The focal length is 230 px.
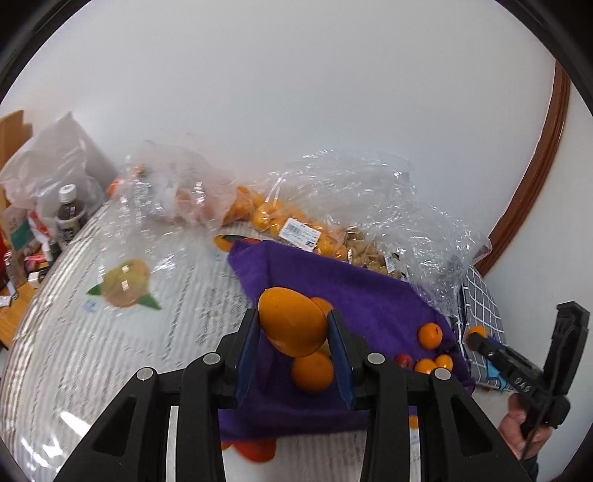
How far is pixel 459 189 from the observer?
449 millimetres

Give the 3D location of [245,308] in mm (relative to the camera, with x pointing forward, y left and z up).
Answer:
(245, 52, -57)

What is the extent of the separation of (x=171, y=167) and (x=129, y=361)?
0.236m

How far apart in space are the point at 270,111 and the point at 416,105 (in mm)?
288

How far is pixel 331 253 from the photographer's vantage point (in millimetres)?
360

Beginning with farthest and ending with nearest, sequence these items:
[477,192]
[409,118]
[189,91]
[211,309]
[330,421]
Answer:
[477,192] > [409,118] > [189,91] > [211,309] > [330,421]

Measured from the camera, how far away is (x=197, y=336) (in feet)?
0.645

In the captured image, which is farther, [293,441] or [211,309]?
[211,309]

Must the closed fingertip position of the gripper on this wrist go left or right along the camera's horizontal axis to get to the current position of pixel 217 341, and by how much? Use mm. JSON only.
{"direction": "left", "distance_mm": 72}

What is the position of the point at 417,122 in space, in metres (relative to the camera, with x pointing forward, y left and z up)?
(0.352, -0.251, 0.272)

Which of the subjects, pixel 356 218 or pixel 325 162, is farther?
pixel 356 218

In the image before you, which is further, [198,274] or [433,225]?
[433,225]

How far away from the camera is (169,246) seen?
0.244 m

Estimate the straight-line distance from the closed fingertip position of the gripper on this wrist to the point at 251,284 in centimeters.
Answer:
10.4

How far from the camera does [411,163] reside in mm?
410

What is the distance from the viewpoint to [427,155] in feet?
1.303

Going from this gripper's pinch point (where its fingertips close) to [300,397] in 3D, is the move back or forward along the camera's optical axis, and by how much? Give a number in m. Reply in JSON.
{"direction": "forward", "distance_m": 0.054}

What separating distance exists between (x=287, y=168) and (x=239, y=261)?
183 millimetres

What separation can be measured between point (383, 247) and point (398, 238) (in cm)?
3.6

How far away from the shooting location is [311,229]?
14.25 inches

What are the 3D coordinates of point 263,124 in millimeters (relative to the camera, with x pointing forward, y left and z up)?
(350, 51, 235)

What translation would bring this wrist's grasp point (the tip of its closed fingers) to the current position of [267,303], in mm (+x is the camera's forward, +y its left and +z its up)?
(-14, 13, 11)

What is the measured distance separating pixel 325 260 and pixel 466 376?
0.958 ft

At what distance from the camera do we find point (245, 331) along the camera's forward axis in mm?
96

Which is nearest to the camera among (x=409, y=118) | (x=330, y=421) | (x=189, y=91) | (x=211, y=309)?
(x=330, y=421)

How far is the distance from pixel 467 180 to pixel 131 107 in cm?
77.7

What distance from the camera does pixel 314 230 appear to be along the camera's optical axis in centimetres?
36.2
